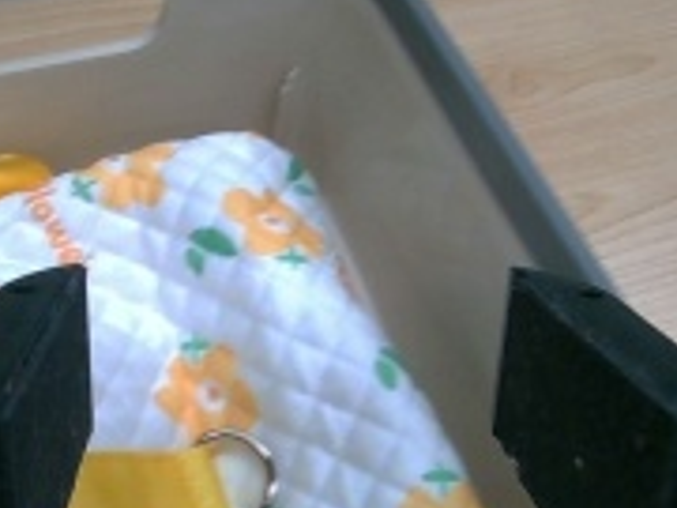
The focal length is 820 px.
- nearer the camera, the surface at (566, 385) or the surface at (73, 80): surface at (566, 385)
- the surface at (182, 314) range from camera (millimeters): 212
- farther object (the surface at (103, 363) | the surface at (603, 393)): surface at (103, 363)
- the surface at (103, 363) → the surface at (566, 385) length (millimeters): 143
- the surface at (423, 62) ↔ the surface at (182, 314) distance (millimeters): 87
